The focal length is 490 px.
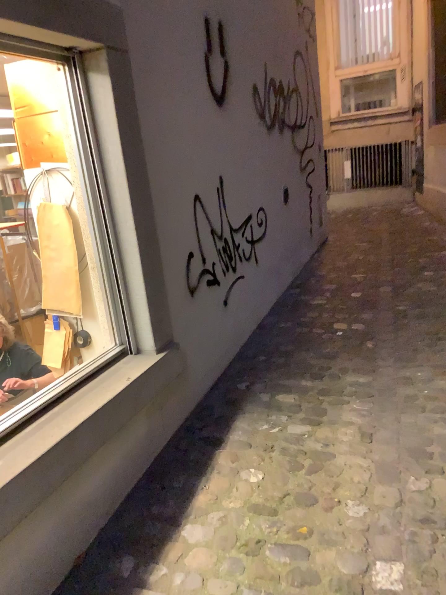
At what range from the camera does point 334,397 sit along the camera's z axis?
228 cm

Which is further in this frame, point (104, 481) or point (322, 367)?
point (322, 367)

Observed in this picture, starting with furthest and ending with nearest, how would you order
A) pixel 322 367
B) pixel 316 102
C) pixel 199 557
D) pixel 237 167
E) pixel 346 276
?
pixel 316 102 > pixel 346 276 > pixel 237 167 > pixel 322 367 > pixel 199 557

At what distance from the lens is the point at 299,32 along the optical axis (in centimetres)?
434

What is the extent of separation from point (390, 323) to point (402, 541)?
163 centimetres

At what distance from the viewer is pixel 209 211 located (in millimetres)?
2568

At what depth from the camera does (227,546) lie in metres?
1.55

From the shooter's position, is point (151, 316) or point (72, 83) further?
point (151, 316)

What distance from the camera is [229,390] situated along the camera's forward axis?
2445 mm

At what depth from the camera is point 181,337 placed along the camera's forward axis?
2.26m

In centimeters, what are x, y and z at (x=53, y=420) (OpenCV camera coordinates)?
(-53, 41, 155)

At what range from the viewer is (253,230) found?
10.4 ft

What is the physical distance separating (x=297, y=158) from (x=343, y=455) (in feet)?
9.42

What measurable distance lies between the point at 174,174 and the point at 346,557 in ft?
5.32

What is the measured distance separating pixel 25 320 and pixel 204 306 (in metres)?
1.08

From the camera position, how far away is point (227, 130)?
2.78m

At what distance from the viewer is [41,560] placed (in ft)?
4.76

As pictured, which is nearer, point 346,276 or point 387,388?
point 387,388

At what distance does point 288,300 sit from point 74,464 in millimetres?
2243

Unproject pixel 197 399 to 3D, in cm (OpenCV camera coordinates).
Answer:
(-12, 53, 239)

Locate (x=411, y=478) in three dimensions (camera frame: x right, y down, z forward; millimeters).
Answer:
(666, 661, 1735)

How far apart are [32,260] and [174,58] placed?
1.18m

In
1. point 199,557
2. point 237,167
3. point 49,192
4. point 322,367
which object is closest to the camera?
point 199,557
